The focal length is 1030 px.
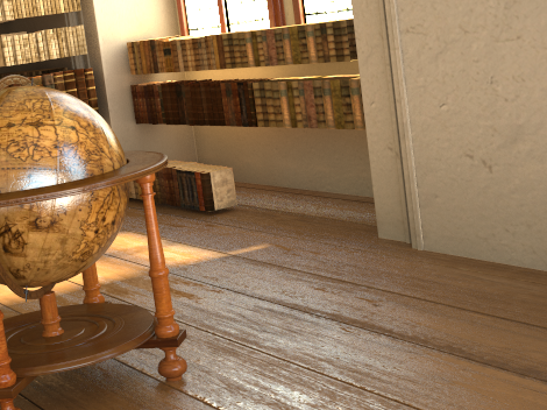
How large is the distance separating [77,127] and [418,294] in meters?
2.14

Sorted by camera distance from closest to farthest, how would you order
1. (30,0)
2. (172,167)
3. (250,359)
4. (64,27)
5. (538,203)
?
(250,359), (538,203), (172,167), (30,0), (64,27)

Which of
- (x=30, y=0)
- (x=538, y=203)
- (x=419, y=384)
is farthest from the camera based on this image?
(x=30, y=0)

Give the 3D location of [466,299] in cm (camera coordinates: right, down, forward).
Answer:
(96, 47, 534)

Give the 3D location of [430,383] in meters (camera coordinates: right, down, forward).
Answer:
(0.62, 0.72, 4.27)

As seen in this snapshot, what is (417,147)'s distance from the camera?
630 centimetres

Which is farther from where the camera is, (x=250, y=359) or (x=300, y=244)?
(x=300, y=244)

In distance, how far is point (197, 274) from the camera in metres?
6.52

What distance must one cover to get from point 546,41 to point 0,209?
114 inches

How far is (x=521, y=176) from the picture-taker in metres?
5.68

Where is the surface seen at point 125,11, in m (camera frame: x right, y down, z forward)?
(-1.45, -1.89, 9.94)

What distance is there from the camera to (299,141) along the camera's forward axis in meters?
9.01

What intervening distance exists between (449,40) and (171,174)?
3.52 meters

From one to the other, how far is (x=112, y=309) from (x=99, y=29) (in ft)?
17.5

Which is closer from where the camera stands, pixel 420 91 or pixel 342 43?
pixel 420 91

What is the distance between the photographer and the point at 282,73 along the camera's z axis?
355 inches

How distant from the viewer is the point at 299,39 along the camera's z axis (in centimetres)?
762

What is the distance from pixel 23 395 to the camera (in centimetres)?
466

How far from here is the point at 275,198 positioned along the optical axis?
8836 millimetres

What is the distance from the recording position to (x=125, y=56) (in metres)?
9.98

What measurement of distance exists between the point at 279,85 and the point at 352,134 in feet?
2.67

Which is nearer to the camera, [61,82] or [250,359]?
[250,359]

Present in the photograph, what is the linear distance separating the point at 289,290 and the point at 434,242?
103 centimetres
